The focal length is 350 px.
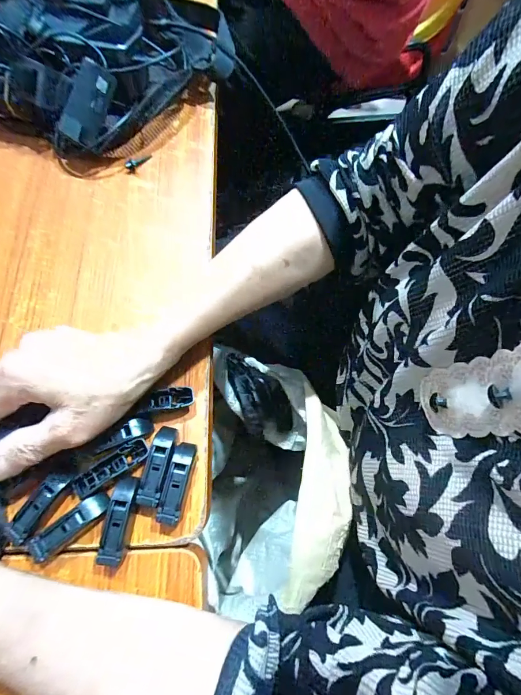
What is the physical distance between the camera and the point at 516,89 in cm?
15.3

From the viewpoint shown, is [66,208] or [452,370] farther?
[66,208]

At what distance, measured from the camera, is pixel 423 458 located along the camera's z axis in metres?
0.210

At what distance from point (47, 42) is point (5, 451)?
1.283ft

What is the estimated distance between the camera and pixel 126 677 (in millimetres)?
183

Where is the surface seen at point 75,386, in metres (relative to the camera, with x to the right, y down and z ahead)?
(-0.119, 0.025, 0.224)

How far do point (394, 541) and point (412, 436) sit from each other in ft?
0.240

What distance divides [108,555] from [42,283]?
0.240 metres

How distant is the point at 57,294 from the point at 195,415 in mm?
172

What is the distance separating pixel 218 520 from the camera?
44.6 cm

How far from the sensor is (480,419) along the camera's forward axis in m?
0.180

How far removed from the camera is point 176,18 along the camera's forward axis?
41.3 cm

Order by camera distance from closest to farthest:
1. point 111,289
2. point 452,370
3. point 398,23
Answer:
1. point 452,370
2. point 111,289
3. point 398,23

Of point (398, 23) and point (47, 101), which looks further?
point (398, 23)

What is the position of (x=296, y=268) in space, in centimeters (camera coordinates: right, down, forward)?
(2.9, -6.3, 27.7)

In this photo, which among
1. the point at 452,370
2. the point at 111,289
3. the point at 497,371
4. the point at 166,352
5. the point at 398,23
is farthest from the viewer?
the point at 398,23

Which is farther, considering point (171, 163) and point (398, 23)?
point (398, 23)

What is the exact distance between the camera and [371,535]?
0.275 metres

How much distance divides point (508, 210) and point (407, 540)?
0.632 ft

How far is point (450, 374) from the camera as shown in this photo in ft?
0.643

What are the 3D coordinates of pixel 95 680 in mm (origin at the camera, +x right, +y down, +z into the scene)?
(-86, 175, 182)

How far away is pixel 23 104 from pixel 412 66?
2.842 ft

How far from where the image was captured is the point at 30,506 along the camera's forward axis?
0.802ft
